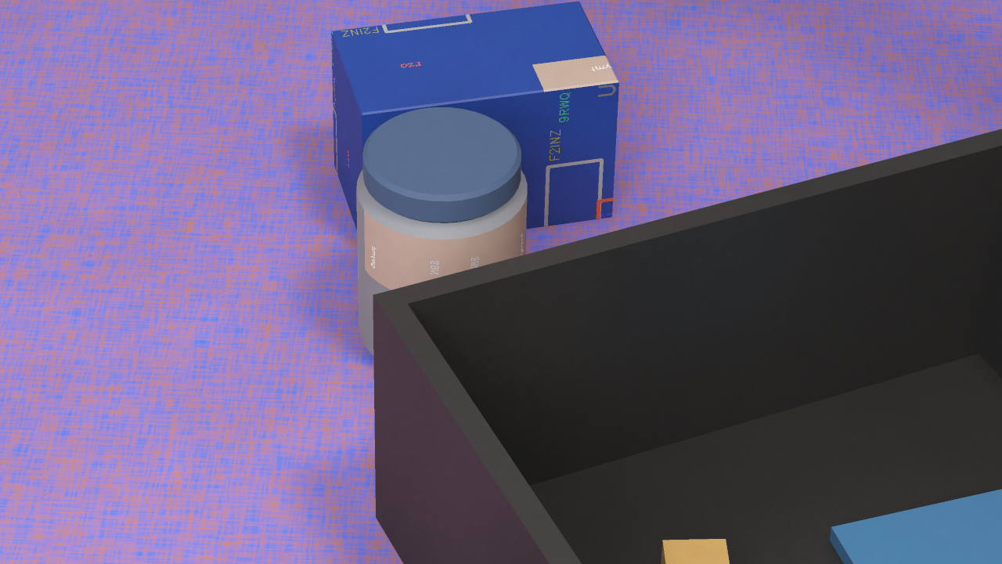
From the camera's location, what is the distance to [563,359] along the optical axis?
1.17m

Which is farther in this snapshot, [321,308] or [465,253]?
[321,308]

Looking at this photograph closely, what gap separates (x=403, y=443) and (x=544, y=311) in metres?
0.08

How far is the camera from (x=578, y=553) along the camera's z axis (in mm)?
1171

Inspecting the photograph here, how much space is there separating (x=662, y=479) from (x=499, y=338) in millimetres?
112

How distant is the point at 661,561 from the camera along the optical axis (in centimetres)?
114.5

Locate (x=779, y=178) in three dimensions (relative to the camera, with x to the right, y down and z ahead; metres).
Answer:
(0.136, -0.050, 1.384)

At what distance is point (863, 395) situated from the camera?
1.25 metres

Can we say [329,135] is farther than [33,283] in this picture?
Yes

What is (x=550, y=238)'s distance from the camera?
134.3 cm

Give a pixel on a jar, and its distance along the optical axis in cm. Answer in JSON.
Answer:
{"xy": [435, 201], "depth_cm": 119.6}

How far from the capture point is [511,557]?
1.04 metres

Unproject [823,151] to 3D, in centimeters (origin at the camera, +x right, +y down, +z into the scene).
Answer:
(16.0, -6.5, 140.3)

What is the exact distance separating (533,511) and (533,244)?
336mm

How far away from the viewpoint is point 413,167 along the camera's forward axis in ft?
3.97

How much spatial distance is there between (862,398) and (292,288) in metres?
0.27

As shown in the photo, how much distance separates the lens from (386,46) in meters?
1.33

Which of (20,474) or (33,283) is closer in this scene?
(20,474)
